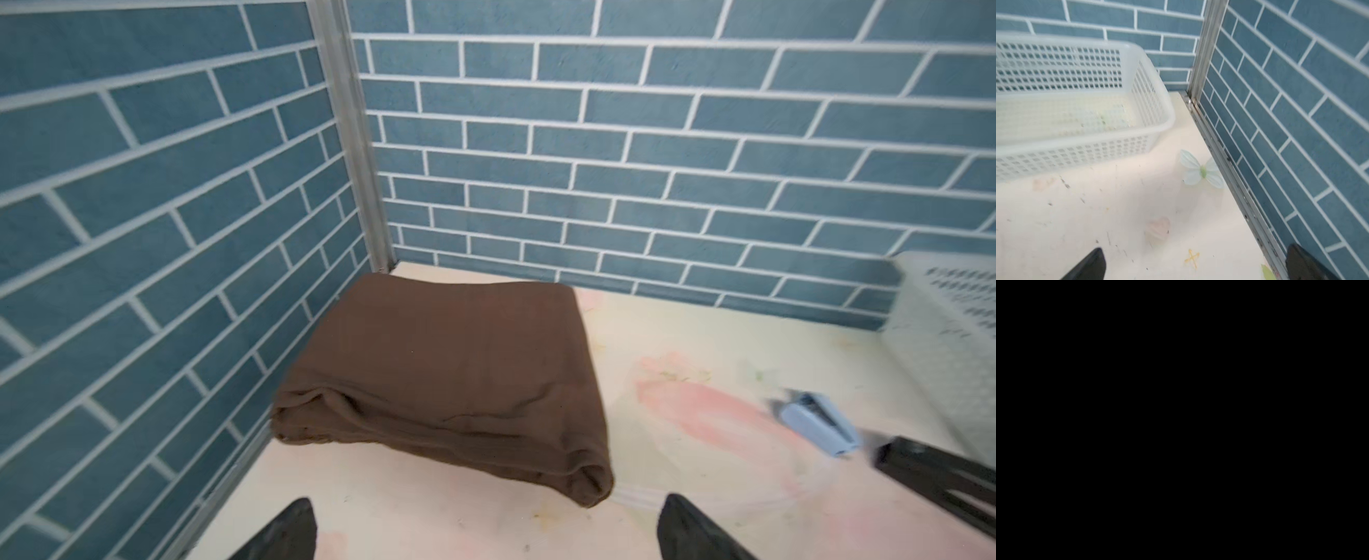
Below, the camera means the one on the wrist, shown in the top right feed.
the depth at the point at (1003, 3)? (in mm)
The camera is 340 millimetres from the point at (1003, 3).

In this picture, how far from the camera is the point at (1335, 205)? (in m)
Depth: 0.250 metres.

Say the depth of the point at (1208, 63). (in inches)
20.2 inches or so.

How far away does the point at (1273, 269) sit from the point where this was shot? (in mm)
That's 308 millimetres.

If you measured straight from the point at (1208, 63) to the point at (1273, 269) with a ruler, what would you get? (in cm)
46.7 centimetres or so.

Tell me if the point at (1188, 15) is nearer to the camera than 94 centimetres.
yes

